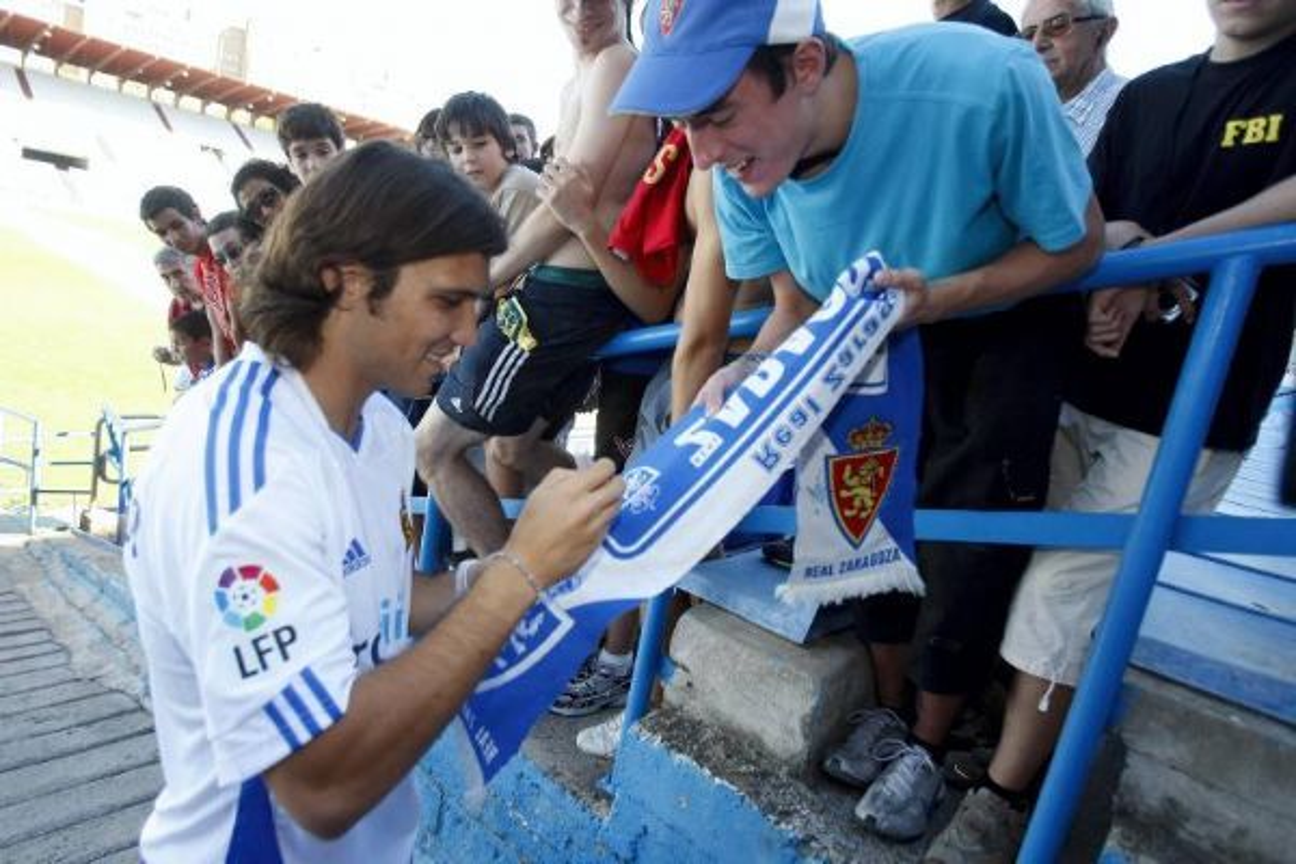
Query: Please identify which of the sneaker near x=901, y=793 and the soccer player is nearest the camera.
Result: Between the soccer player and the sneaker near x=901, y=793, the nearer to the camera turns out to be the soccer player.
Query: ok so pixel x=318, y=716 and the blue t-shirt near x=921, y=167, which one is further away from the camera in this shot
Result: Looking at pixel x=318, y=716 and the blue t-shirt near x=921, y=167, the one further back is the blue t-shirt near x=921, y=167.
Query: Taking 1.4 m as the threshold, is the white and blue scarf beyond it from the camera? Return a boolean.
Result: False
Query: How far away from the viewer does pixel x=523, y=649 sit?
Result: The range from the camera to pixel x=523, y=649 is 1.137 m.
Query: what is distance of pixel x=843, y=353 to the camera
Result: The range from the camera to pixel x=843, y=353 is 1.157 m.
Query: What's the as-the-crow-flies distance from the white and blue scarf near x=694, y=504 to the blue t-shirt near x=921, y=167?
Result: Measured point to point, the white and blue scarf near x=694, y=504 and the blue t-shirt near x=921, y=167 are 0.530 m apart.
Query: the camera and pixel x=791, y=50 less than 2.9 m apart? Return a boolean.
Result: True
